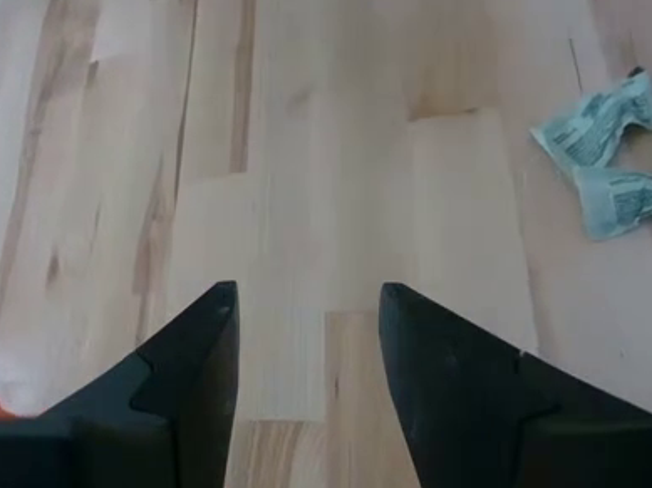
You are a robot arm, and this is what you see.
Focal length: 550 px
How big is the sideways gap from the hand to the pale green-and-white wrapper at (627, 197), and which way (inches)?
5.2 in right.
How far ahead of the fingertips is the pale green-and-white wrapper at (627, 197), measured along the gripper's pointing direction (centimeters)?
Approximately 10.1 cm.
